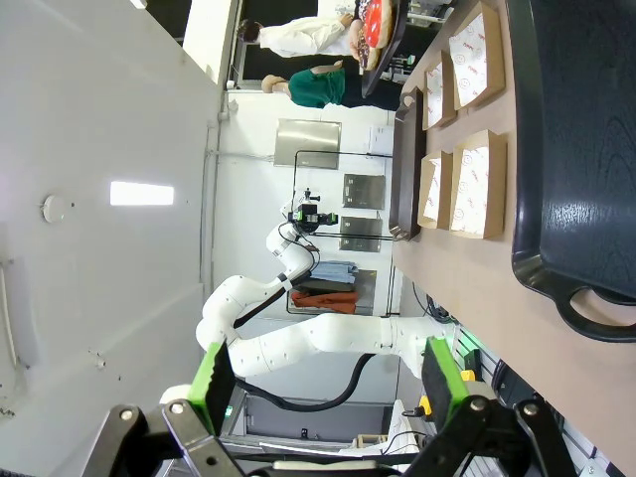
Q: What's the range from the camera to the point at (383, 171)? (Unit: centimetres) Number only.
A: 432.0
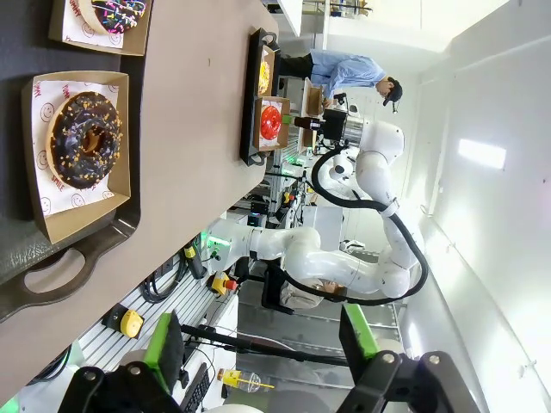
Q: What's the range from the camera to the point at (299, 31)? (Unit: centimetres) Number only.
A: 145.1
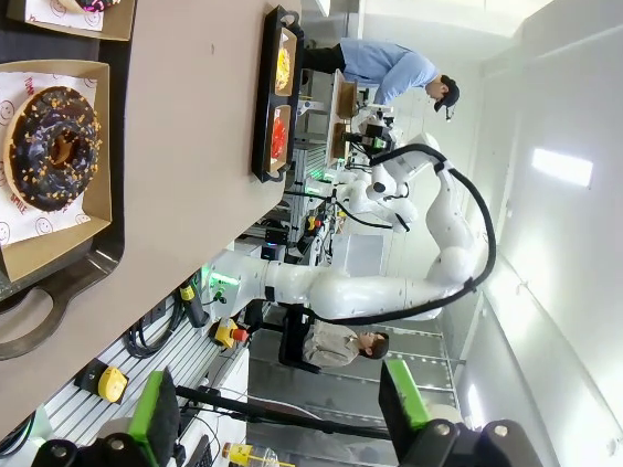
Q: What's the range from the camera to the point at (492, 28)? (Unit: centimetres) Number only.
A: 373.3
